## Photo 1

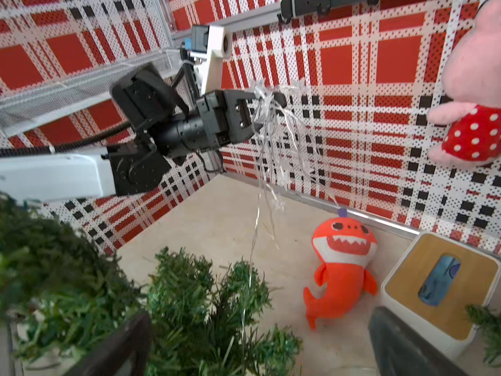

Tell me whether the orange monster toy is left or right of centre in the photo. right
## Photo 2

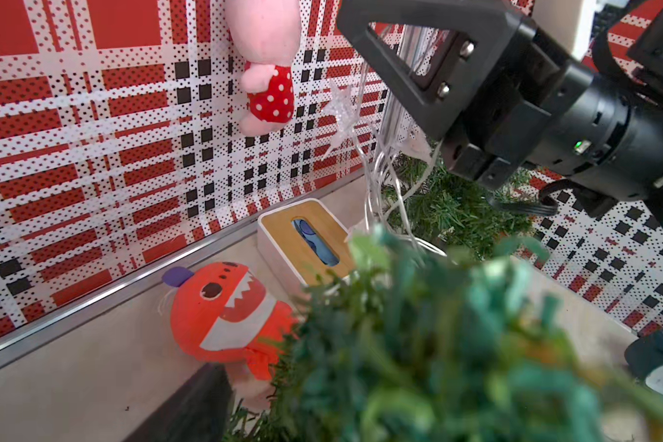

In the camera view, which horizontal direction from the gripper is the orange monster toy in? left
